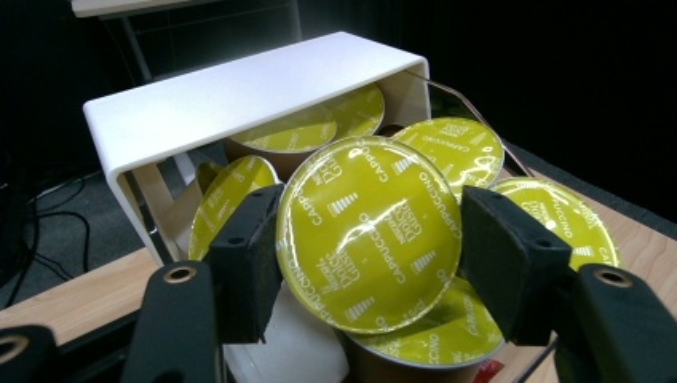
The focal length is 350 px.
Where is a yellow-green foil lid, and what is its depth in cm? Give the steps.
Location: (369, 213)
Opposite edges: (368, 136), (368, 332)
Apparent size = 332 − 136 = 196 px
True size ≈ 4.8 cm
Distance from the camera = focal length × true size ÷ apparent size = 350 × 4.8 ÷ 196 = 8.6 cm
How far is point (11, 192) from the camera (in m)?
1.34
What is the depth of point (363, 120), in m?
0.17
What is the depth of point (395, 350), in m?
0.09
